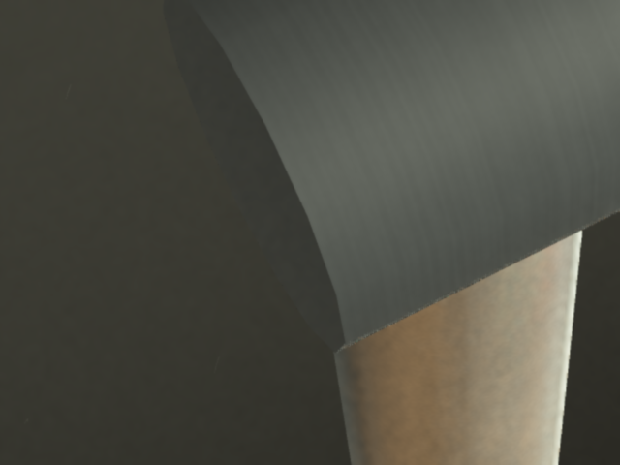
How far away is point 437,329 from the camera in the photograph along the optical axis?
30.8 centimetres

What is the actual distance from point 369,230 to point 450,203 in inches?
0.50

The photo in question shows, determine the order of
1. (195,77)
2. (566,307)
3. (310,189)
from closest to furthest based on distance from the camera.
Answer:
(310,189) → (195,77) → (566,307)

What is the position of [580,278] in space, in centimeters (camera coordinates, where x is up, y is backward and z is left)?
(-4.4, -175.2, -26.2)

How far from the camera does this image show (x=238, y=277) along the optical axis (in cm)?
175.6

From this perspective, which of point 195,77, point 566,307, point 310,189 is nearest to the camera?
point 310,189

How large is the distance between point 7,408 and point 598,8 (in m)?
1.503

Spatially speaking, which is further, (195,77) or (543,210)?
(195,77)

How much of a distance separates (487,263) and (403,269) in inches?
0.65

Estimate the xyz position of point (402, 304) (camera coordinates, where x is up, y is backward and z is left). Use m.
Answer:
(-0.011, -0.267, -0.014)

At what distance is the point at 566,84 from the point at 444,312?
0.059m

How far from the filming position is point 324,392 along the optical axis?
171.2cm

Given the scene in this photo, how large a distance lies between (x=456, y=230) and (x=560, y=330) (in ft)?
0.258

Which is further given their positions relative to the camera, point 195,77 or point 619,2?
point 195,77

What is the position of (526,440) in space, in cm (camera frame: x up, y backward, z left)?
(-4.1, -36.2, -4.3)

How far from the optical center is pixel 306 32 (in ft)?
0.830

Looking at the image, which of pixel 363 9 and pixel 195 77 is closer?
pixel 363 9

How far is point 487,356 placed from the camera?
31.9 centimetres

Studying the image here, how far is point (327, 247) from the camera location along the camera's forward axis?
253 millimetres

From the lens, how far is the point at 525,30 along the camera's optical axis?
25.5 cm

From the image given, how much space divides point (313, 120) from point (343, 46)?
1.2cm

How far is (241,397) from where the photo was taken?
171.1 cm

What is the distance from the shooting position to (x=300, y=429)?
1.699 metres
